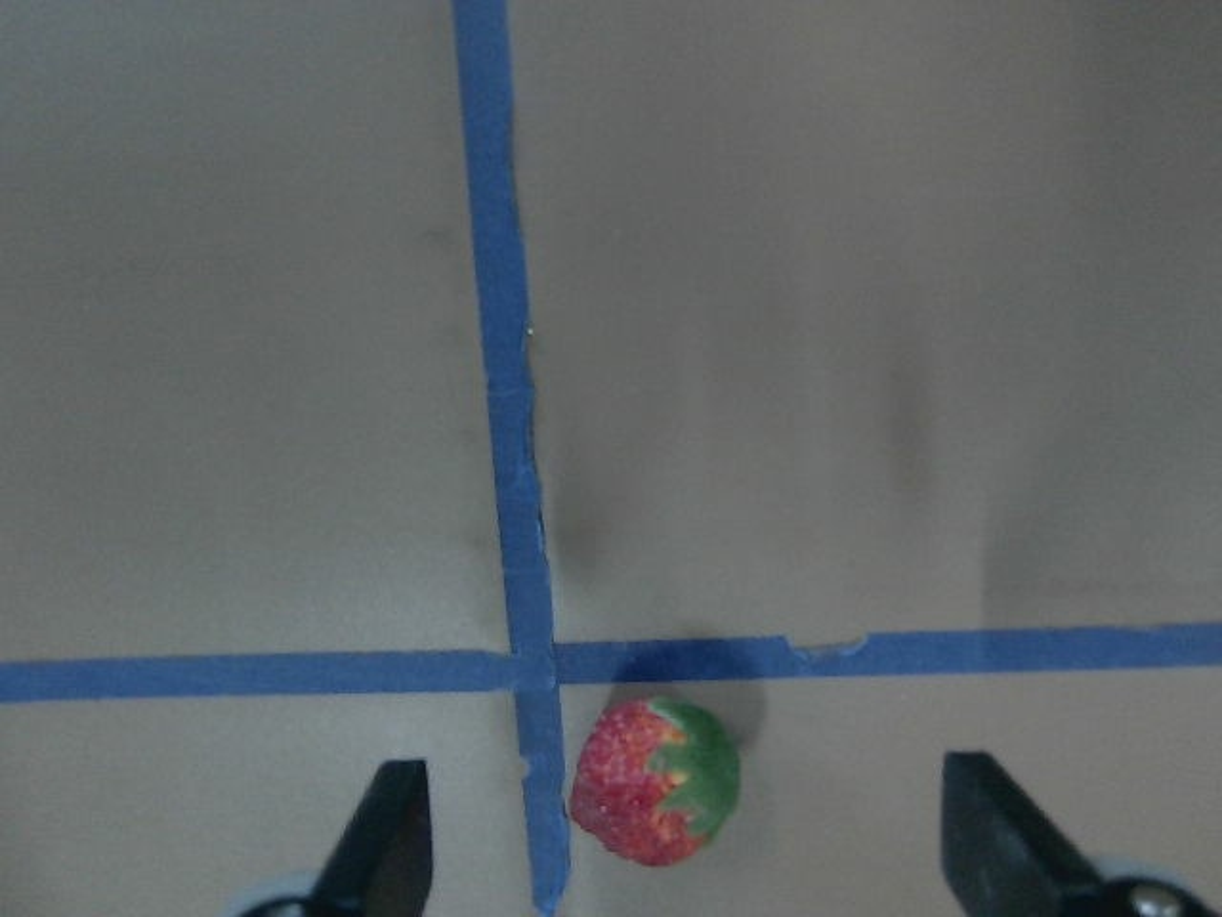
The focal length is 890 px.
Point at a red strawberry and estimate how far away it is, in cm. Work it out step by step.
Location: (655, 788)
Edge pixels: (580, 755), (734, 807)
Apparent span = sqrt((734 - 580)**2 + (807 - 755)**2) = 163 px
Physical span ~ 3.1 cm
Distance = focal length * physical span / apparent span = 890 * 3.1 / 163 = 16.9 cm
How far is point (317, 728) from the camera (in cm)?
19.8
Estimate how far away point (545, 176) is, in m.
0.168
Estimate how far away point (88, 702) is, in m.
0.201
